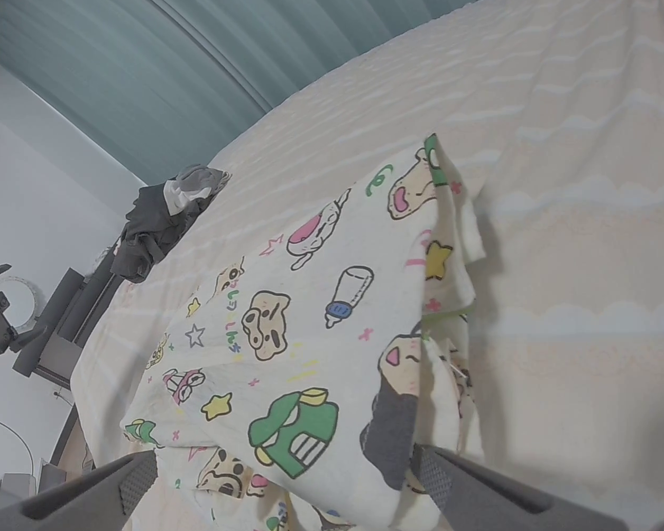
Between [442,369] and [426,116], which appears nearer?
[442,369]

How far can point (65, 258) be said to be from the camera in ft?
5.878

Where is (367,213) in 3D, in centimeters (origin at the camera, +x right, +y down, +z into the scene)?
(2.0, -3.0, 16.0)

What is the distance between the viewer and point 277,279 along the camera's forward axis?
0.608ft

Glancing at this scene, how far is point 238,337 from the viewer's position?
18.5 cm

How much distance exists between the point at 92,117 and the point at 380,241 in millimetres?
2927

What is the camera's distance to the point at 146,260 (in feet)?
2.250

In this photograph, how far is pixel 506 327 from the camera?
0.126 metres

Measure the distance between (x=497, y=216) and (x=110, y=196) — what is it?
2.993m

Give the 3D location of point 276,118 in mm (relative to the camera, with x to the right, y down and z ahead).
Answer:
(-193, -574, 1003)

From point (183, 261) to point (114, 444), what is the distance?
0.380m

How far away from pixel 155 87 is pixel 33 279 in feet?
6.440

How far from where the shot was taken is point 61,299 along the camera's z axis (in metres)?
1.600

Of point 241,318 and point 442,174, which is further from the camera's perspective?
point 241,318

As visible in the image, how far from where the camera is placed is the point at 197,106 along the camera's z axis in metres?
1.634

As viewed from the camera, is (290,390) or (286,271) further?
(286,271)

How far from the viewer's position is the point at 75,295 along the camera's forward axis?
5.641ft

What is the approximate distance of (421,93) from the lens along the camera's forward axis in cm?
37.2

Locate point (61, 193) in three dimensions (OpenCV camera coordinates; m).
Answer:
(-2.397, -0.801, 1.756)

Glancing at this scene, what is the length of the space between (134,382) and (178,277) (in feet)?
0.733

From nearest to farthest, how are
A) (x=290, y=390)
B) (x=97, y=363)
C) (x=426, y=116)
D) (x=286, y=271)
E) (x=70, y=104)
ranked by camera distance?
(x=290, y=390) → (x=286, y=271) → (x=426, y=116) → (x=97, y=363) → (x=70, y=104)

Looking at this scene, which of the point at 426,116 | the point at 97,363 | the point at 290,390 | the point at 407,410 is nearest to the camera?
the point at 407,410

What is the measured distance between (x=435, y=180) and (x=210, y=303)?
0.645 ft
